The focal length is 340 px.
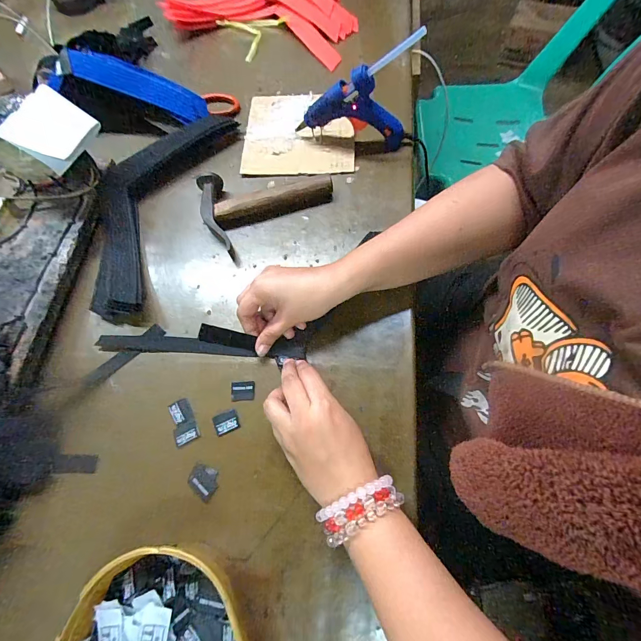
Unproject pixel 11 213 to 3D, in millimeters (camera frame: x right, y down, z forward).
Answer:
(-382, -133, 417)

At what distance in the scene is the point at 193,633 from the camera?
0.25 metres

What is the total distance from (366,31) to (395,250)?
72.0 centimetres

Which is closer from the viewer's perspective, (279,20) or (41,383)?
(41,383)

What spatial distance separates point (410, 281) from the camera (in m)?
0.36

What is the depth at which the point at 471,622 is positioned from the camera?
222mm

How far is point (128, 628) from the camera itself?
0.801 feet

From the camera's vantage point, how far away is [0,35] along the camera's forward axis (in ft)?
1.98

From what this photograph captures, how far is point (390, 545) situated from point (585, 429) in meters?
0.15

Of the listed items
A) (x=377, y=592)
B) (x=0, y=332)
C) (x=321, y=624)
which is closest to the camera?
(x=377, y=592)

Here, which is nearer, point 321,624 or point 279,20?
point 321,624

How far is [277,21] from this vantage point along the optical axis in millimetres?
588

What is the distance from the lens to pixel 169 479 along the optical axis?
323mm

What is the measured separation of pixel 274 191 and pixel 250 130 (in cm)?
13.8

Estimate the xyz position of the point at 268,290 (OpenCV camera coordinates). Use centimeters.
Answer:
(-5.1, -2.9, 32.9)

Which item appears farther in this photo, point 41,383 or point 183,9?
point 183,9

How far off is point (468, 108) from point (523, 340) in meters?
0.89

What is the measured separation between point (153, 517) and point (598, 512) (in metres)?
0.33

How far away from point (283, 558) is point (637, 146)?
392mm

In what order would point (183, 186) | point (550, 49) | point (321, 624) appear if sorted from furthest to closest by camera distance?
point (550, 49) → point (183, 186) → point (321, 624)

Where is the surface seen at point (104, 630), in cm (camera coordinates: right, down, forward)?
(-15.8, 22.6, 24.6)

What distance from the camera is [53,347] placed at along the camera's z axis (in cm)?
36.9

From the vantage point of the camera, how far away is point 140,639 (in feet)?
0.79
